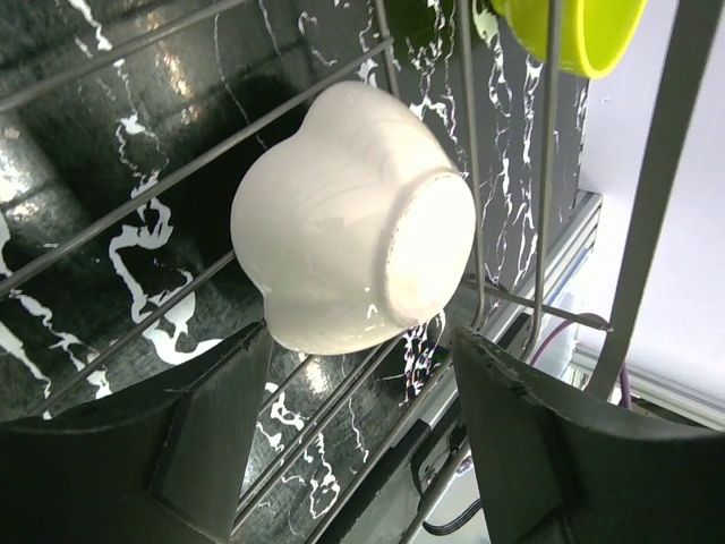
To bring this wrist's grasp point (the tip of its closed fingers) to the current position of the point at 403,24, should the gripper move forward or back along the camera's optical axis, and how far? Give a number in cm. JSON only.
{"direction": "forward", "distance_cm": 4.2}

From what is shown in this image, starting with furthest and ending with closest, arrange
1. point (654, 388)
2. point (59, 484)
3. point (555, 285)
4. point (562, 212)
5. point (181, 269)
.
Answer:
point (654, 388), point (555, 285), point (562, 212), point (181, 269), point (59, 484)

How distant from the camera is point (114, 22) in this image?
11.3 centimetres

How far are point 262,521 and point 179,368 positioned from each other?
170 millimetres

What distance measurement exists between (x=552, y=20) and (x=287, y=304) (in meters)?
0.113

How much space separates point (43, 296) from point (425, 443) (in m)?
0.308

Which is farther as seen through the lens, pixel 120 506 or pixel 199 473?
pixel 199 473

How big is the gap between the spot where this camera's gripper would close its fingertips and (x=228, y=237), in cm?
5.9

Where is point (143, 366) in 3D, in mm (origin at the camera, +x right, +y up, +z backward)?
(-75, -31, -150)

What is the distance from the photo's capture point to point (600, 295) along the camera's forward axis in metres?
0.645

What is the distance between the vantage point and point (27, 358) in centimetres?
12.2

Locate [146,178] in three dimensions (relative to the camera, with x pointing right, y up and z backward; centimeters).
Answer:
(-6.5, 2.9, -13.1)

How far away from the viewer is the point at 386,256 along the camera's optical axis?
126mm

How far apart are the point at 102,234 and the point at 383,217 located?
81mm

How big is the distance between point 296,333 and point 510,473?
3.14 inches

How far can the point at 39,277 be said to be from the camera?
118 millimetres

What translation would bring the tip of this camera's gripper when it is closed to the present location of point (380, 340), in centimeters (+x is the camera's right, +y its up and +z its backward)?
(0.7, -0.3, -0.6)

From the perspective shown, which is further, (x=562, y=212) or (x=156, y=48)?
(x=562, y=212)

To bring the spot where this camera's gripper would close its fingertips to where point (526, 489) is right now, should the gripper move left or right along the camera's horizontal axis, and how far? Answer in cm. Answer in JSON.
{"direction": "right", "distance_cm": 3.3}

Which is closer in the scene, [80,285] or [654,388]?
[80,285]

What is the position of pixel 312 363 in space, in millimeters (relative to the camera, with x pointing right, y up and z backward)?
(-26, -43, -220)

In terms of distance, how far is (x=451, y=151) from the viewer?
0.830ft

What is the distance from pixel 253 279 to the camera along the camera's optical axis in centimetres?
14.0

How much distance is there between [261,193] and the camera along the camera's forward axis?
0.127 meters

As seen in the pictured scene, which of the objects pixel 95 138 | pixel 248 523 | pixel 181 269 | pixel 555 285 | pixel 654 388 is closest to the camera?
pixel 95 138

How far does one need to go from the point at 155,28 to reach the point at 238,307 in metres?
0.096

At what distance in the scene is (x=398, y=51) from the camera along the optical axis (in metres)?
0.195
